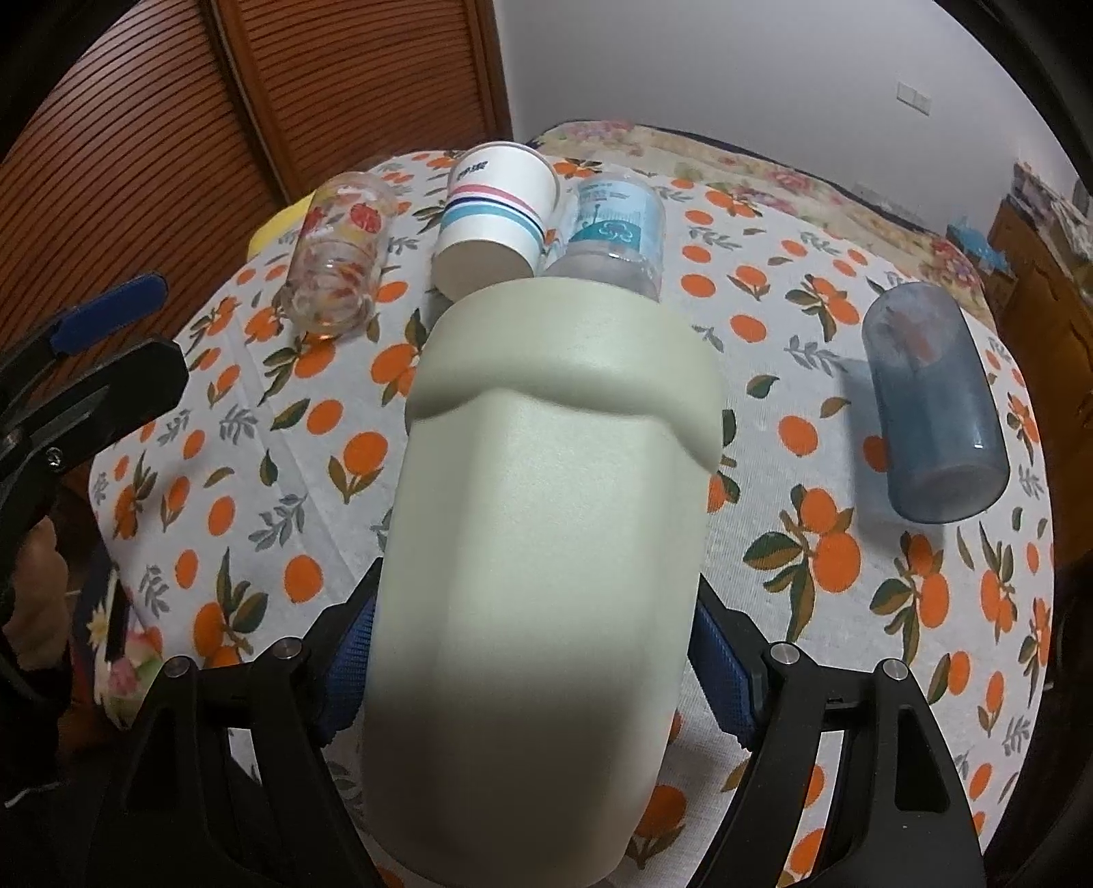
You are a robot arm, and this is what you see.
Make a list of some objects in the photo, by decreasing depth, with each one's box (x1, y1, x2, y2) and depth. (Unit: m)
1. yellow object: [247, 191, 314, 261], 0.466 m
2. clear plastic bottle: [277, 171, 398, 336], 0.193 m
3. white paper cup: [432, 142, 560, 301], 0.181 m
4. orange print tablecloth: [91, 152, 1053, 888], 0.170 m
5. clear plastic bottle: [544, 173, 665, 301], 0.157 m

